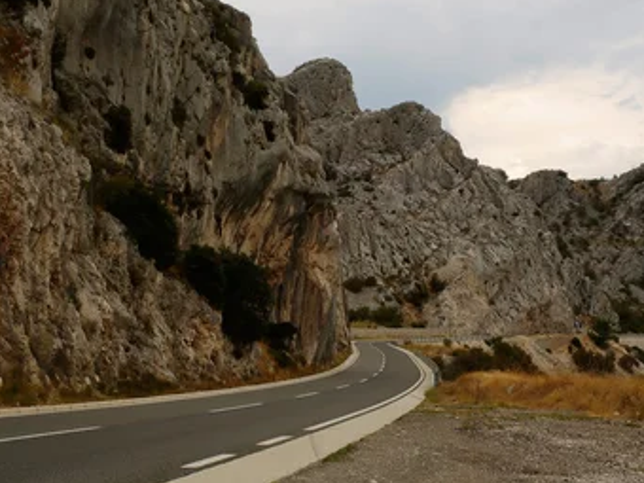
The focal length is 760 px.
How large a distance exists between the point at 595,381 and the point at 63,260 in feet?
60.0

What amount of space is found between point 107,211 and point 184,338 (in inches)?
236

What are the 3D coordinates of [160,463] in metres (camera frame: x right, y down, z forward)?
(-2.06, 2.81, 9.69)

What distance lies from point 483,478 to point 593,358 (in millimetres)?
59556

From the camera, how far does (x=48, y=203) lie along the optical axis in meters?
23.4

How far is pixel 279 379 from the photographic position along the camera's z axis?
39.9 metres

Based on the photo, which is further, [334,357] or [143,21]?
[334,357]

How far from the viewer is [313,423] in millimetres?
16160

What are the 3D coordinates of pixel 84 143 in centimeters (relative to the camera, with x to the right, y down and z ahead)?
(-1002, -415, 3202)

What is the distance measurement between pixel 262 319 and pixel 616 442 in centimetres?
2468

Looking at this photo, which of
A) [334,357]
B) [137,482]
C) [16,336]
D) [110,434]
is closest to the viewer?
[137,482]

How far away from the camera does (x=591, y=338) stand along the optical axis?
242 ft

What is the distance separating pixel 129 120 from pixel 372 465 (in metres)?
27.4

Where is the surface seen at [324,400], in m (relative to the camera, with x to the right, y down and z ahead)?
(0.09, 5.00, 23.92)

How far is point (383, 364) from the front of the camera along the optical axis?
163ft

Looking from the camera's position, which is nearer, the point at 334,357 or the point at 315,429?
the point at 315,429

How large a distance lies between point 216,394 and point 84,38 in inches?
721

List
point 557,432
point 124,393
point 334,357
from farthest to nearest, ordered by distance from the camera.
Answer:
point 334,357 > point 124,393 > point 557,432

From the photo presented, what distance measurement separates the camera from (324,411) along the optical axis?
19.5 m

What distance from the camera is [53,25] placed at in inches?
1216

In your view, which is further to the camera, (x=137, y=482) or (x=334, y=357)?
(x=334, y=357)

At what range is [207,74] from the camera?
4368 cm

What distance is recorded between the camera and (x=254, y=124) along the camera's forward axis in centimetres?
4892
